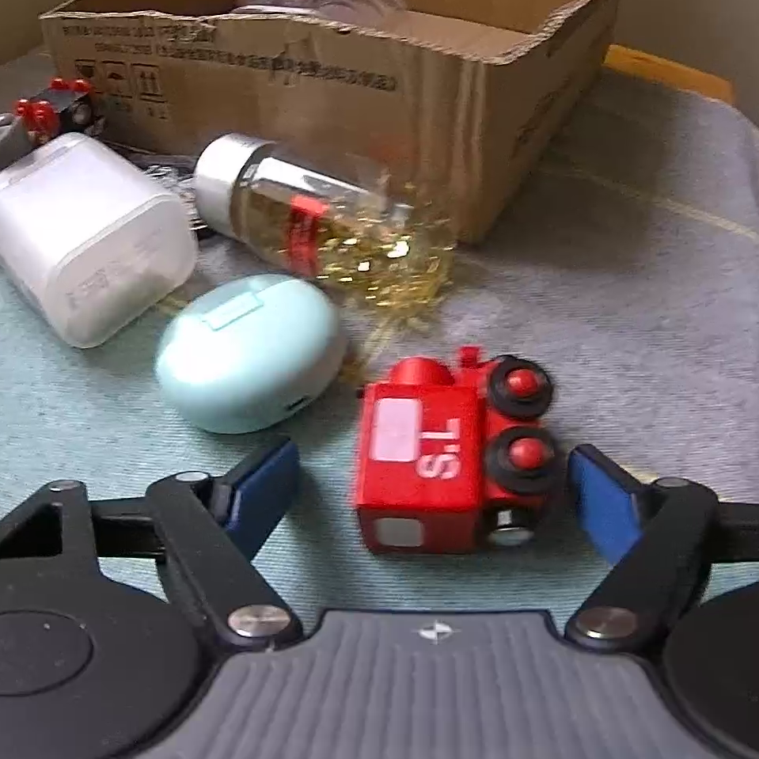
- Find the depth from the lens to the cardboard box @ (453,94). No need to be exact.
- Roughly 18 centimeters.
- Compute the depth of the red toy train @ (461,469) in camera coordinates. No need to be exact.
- Close to 13 centimeters.
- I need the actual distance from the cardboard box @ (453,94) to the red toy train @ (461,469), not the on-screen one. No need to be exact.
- My estimate is 12 centimeters.
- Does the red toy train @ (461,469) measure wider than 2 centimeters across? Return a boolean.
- true
